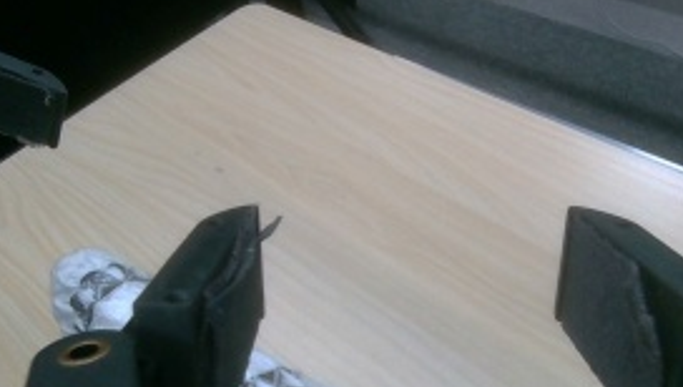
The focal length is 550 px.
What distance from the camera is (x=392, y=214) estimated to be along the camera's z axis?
41.3 centimetres

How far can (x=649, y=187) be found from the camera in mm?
394

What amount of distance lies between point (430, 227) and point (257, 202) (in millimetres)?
141

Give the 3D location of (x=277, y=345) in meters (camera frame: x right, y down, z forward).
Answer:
(-0.042, 0.100, 0.357)

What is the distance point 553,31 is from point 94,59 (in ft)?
3.98

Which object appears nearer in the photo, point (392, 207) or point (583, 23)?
point (392, 207)

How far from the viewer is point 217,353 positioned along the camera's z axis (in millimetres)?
73

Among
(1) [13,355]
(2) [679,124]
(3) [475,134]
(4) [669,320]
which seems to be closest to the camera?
(4) [669,320]

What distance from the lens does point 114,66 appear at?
1.34 metres

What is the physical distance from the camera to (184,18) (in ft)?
4.66

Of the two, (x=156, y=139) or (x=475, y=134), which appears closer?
(x=475, y=134)

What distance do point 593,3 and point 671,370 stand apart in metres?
1.78

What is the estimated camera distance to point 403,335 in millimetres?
348

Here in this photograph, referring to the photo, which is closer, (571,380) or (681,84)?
(571,380)

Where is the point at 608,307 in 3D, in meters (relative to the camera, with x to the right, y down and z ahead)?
(0.042, 0.018, 0.082)

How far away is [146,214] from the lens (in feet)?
1.47

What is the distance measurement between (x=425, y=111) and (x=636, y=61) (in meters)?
1.19

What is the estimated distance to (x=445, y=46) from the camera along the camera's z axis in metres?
1.59

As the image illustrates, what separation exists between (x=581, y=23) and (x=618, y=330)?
167.3 cm

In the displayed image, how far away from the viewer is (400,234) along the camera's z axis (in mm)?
400

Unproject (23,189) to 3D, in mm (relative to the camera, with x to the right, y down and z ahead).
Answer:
(-280, -3, 489)

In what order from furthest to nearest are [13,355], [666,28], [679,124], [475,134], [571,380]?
[666,28], [679,124], [475,134], [13,355], [571,380]
